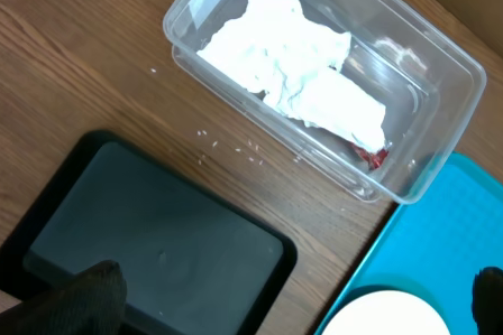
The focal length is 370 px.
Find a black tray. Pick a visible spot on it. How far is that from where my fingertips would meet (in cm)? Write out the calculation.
Where the fingertips would meet: pixel (298, 281), depth ≈ 9.5 cm
Black tray: pixel (118, 211), depth ≈ 41.5 cm
Ahead = object depth − fingertip depth = 41.5 − 9.5 = 32.0 cm
Right of the fingertips ≈ -20.9 cm
Down from the fingertips ≈ 3.3 cm
Straight-line distance = √(ahead² + right² + down²) = √(32.0² + (-20.9)² + 3.3²) = 38.4 cm
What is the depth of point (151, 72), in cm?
43.8
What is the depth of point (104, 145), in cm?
41.8
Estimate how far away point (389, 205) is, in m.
0.485
